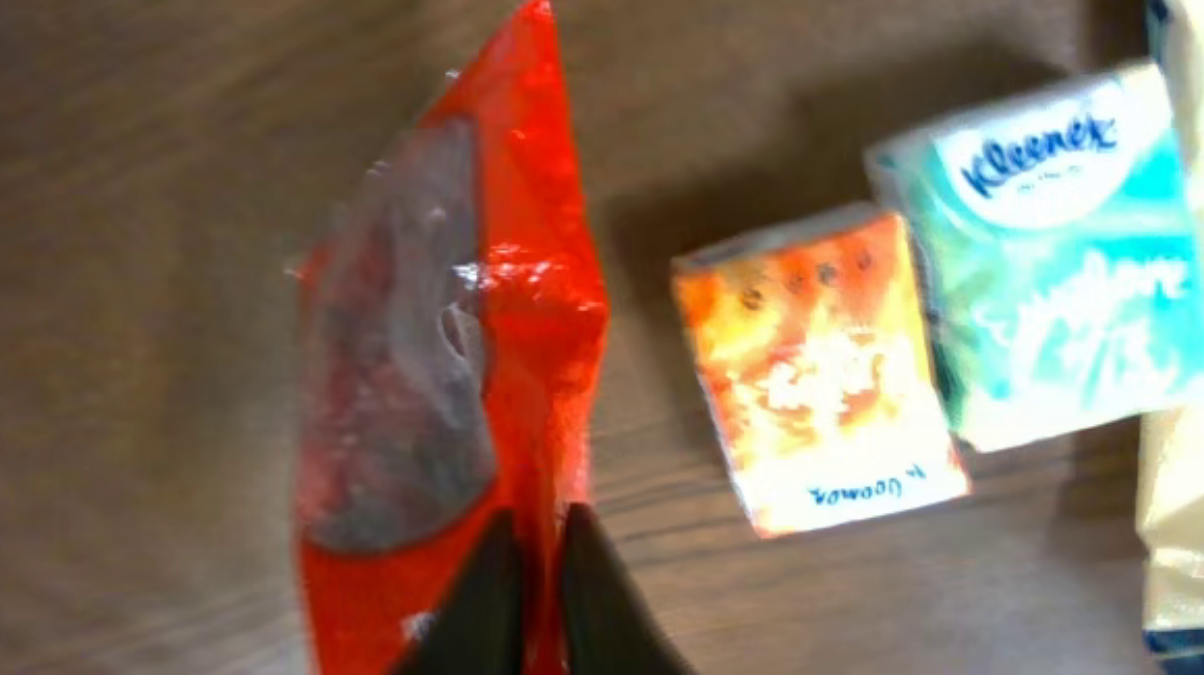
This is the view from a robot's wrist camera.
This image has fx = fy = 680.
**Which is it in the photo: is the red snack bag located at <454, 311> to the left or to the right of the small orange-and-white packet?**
left

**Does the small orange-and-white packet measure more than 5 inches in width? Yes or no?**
no

